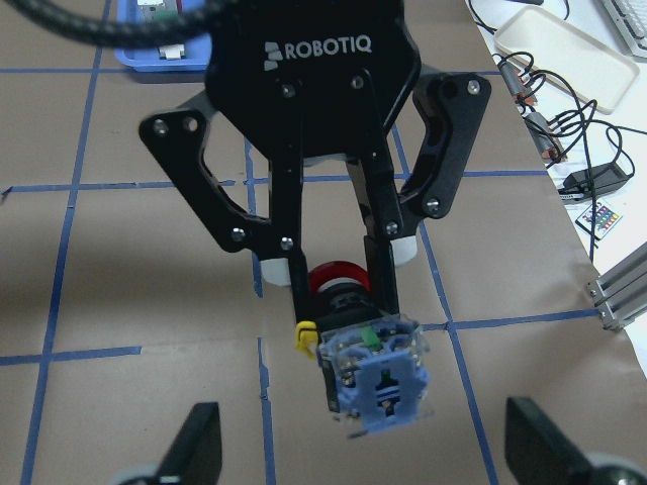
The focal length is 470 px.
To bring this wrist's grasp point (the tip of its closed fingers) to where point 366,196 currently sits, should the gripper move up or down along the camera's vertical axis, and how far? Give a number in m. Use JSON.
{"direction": "up", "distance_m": 0.078}

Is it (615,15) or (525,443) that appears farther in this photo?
(615,15)

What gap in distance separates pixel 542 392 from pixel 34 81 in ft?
2.82

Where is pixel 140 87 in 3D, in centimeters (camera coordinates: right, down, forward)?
(-29.8, -24.9, 75.4)

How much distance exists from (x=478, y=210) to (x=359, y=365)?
1.874ft

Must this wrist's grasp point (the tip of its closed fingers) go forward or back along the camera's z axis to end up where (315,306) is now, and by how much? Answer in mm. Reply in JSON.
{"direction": "forward", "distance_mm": 58}

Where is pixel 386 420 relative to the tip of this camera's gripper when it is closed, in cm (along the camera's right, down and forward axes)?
(1.3, 1.5, 3.0)

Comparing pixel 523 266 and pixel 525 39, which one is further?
pixel 525 39

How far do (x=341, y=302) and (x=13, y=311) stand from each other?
19.62 inches

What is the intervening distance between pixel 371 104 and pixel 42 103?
0.71 m

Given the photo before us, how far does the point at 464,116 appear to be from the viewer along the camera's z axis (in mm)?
203

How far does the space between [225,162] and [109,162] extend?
163 mm

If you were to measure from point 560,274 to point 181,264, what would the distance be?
515 mm

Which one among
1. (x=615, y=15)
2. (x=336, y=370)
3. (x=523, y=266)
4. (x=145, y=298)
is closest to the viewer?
(x=336, y=370)

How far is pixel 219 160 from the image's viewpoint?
0.69 meters

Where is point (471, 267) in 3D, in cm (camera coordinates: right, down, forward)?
(20.0, 3.4, 64.6)

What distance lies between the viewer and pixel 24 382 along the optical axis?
506 mm

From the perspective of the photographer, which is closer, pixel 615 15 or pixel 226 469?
pixel 226 469

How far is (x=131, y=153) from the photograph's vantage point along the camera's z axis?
2.243 ft

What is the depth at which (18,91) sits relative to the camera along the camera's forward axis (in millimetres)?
723

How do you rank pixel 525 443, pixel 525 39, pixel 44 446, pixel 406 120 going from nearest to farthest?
pixel 525 443
pixel 44 446
pixel 406 120
pixel 525 39

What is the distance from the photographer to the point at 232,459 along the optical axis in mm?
489

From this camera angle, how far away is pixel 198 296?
1.900ft

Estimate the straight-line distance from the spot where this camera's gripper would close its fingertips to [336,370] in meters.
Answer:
0.03

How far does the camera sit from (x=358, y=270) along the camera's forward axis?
0.23 m

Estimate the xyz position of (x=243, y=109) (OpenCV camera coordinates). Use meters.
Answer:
(-0.033, -0.053, 0.188)

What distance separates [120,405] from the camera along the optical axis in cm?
50.4
